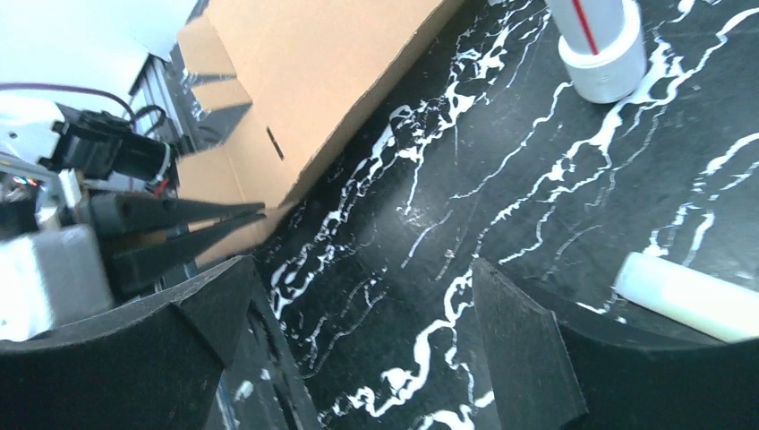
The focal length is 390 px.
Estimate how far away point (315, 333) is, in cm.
31.8
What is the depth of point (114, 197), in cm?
20.5
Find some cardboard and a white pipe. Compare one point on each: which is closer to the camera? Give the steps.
Cardboard: at (317, 55), depth ≈ 38.3 cm
White pipe: at (704, 302), depth ≈ 16.3 cm
Comparison: 16.3 < 38.3
Closer: white pipe
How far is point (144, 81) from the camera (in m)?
0.758
